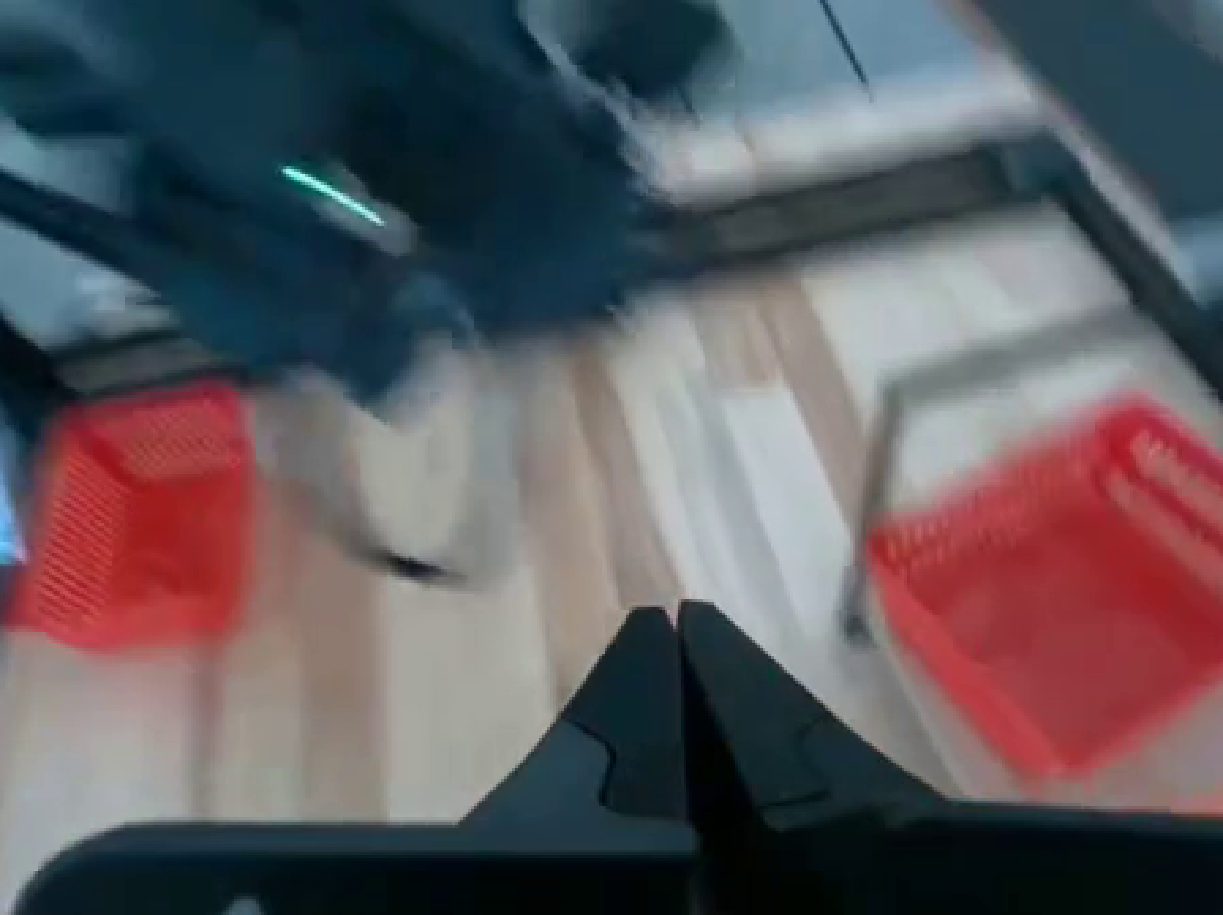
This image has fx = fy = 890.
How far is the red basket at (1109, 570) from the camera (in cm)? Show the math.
Physical span: about 12.8 cm
Edges: (1022, 451), (1197, 694)
Apparent span = sqrt((1197 - 1022)^2 + (694 - 451)^2) = 299 px
Distance = focal length * physical span / apparent span = 890 * 12.8 / 299 = 38.1 cm
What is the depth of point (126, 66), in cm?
18.4
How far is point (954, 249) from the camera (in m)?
0.601
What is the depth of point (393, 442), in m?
0.572
